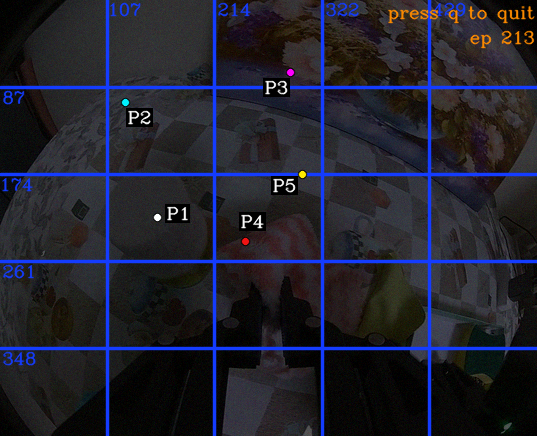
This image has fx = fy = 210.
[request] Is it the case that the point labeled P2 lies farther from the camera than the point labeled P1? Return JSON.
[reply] {"answer": true}
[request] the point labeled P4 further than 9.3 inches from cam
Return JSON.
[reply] {"answer": false}
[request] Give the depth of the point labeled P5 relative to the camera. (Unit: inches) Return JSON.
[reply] {"answer_in": 9.4}
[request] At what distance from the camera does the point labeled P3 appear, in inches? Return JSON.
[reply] {"answer_in": 9.5}
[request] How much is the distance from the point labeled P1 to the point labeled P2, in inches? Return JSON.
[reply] {"answer_in": 16.4}
